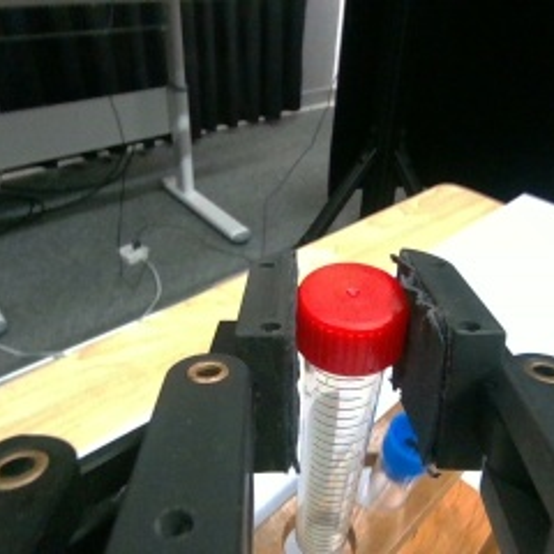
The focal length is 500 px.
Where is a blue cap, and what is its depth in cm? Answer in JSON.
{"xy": [400, 455], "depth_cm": 14.2}
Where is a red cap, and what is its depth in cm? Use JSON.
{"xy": [352, 305], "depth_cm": 8.7}
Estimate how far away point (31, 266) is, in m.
1.432
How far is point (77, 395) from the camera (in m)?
0.326
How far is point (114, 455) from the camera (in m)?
0.066
